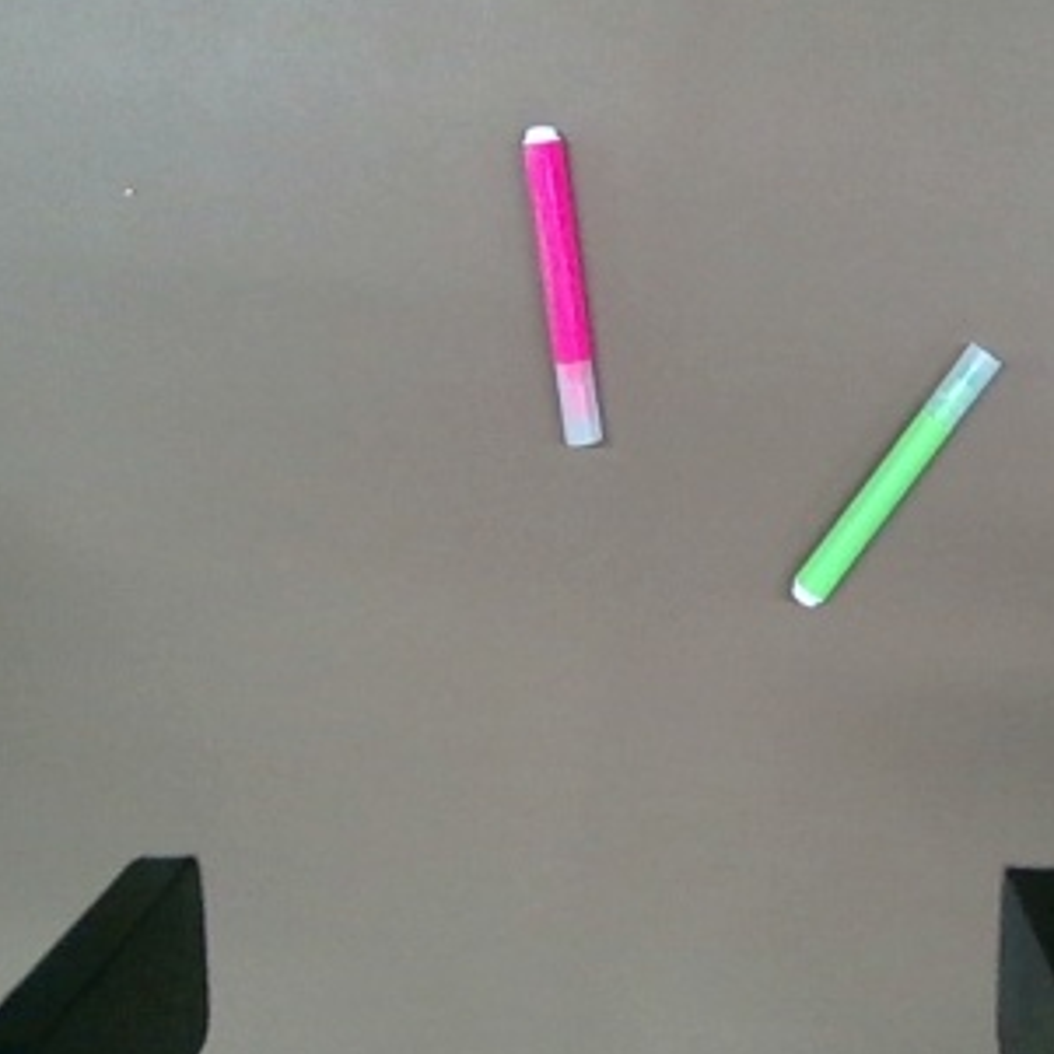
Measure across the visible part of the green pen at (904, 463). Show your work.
Real size ≈ 13.2 cm
Edge pixels: (799, 603), (986, 354)
Size in pixels = √((986 - 799)² + (603 - 354)²) = 311 px
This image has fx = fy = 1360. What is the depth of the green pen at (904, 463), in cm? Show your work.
Distance from the camera = focal length · real size / size in pixels = 1360 · 13.2 / 311 = 57.7 cm
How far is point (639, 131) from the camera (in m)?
0.559
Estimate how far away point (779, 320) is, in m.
0.570
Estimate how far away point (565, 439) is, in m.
0.580
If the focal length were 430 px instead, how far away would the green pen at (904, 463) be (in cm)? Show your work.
Distance from the camera = focal length · real size / size in pixels = 430 · 13.2 / 311 = 18.3 cm
